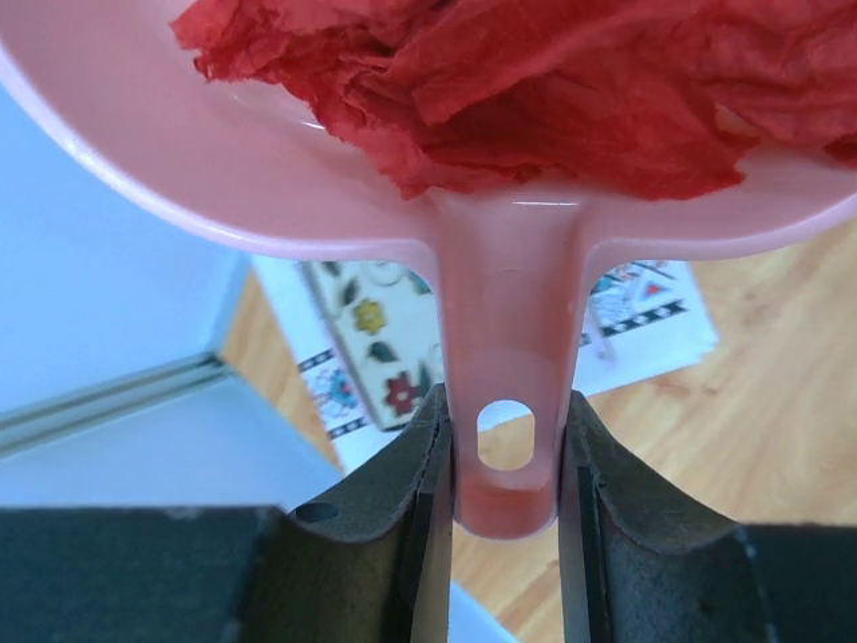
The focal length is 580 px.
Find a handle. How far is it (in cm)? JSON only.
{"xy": [508, 244], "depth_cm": 10.8}
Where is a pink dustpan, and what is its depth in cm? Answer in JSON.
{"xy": [216, 153], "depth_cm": 10.5}
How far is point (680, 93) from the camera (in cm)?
9.4
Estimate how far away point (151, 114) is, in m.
0.101
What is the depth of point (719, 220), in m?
0.102
